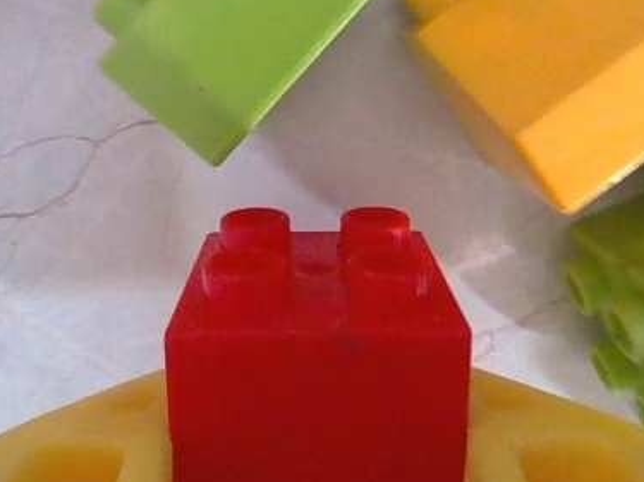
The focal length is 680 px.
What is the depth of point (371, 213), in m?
0.09
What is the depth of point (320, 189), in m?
0.12
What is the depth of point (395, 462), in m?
0.07
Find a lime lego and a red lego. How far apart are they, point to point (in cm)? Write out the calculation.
Lime lego: pixel (239, 14), depth ≈ 8.0 cm
Red lego: pixel (318, 374), depth ≈ 6.6 cm
Offset in the image plane ≈ 3.9 cm
Depth offset = 8.0 - 6.6 = 1.4 cm
Distance = √(offset in the image plane² + depth offset²) = √(3.9² + 1.4²) = 4.1 cm
